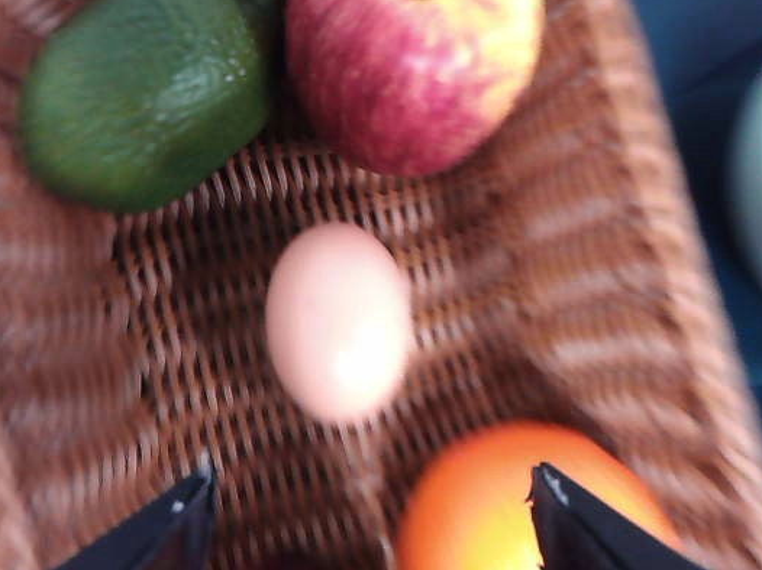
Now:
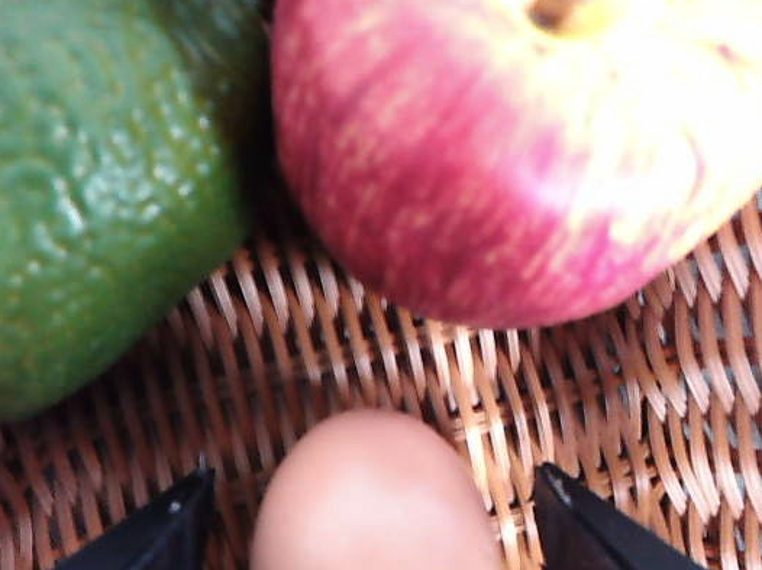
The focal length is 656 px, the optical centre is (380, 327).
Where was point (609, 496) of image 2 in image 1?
[488, 312]
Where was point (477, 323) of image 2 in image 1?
[388, 146]
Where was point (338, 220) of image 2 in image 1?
[317, 86]
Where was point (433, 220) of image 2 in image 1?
[360, 73]
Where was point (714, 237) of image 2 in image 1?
[535, 136]
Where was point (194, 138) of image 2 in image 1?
[247, 47]
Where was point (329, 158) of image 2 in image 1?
[313, 49]
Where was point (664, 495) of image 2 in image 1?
[522, 312]
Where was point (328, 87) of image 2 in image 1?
[312, 12]
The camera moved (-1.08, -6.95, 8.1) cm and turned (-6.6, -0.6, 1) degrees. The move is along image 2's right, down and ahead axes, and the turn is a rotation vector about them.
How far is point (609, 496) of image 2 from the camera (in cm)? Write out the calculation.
In image 1: (488, 312)
Lens distortion: small
With the camera's turn undone = (488, 312) rotated by (6.6, 0.6, -1) degrees = (495, 234)
Parallax in y = 234 - 496 = -262 px
Pixels from centre = 234 - 327 = -93 px
Depth = (focal length * move down - pixels from centre * move ahead) / parallax = (656 * (-6.95) - (-93) * 8.1) / (-262) = (-4559.2 - (-753.3)) / (-262) = -3805.9 / (-262) = 14.5 cm
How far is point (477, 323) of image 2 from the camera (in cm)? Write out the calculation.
In image 1: (388, 146)
Lens distortion: small
With the camera's turn undone = (388, 146) rotated by (6.6, 0.6, -1) degrees = (391, 61)
Parallax in y = 61 - 323 = -262 px
Pixels from centre = 61 - 327 = -266 px
Depth = (focal length * move down - pixels from centre * move ahead) / parallax = (656 * (-6.95) - (-266) * 8.1) / (-262) = (-4559.2 - (-2154.6)) / (-262) = -2404.6 / (-262) = 9.2 cm
